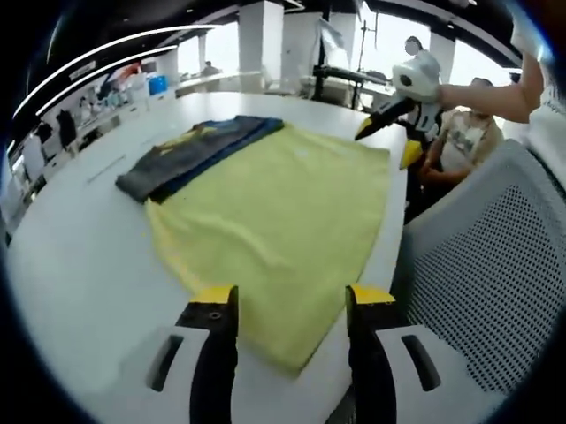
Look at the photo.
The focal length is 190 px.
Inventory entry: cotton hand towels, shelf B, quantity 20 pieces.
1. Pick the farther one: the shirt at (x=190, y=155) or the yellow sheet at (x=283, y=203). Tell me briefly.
The shirt.
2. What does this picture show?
A gripper is held over a white table with a yellow-green cloth and some dark folded fabric on it, in a bright room with people and another gripper in the background.
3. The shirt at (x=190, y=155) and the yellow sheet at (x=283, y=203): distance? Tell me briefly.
~198 millimetres
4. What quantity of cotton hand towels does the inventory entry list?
The entry lists 20 pieces.
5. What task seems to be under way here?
It looks like pieces of cloth are being folded or arranged on a table.
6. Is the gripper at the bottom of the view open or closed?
It is open.
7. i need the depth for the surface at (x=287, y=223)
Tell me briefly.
187 millimetres from the camera.
